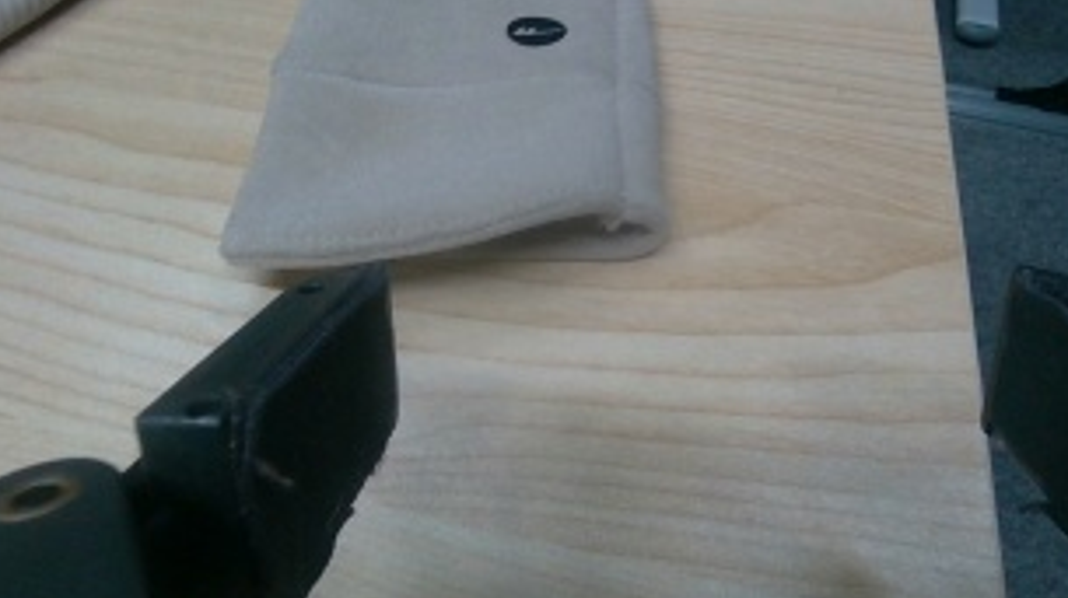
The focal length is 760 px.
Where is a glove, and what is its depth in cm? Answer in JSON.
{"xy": [460, 127], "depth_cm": 16.8}
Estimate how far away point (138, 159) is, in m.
0.174
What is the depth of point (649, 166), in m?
0.167
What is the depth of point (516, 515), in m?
0.120
